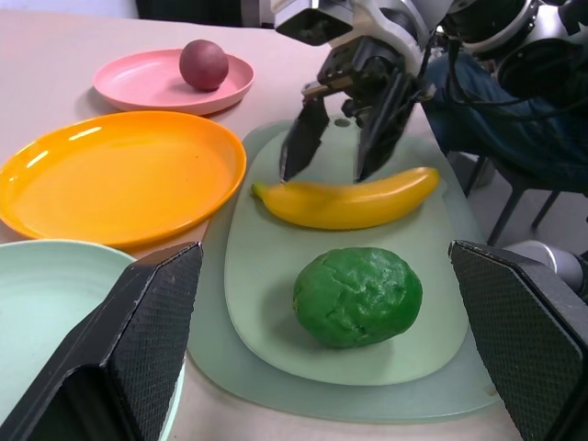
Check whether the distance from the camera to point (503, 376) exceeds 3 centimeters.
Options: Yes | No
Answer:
Yes
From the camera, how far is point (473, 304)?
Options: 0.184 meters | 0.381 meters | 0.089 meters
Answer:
0.089 meters
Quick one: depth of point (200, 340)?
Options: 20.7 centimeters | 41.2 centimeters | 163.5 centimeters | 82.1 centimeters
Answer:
20.7 centimeters
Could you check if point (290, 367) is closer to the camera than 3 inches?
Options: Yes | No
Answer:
No
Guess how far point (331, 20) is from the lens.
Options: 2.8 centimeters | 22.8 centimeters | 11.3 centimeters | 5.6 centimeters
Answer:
22.8 centimeters
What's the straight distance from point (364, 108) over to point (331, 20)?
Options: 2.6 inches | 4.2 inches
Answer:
2.6 inches
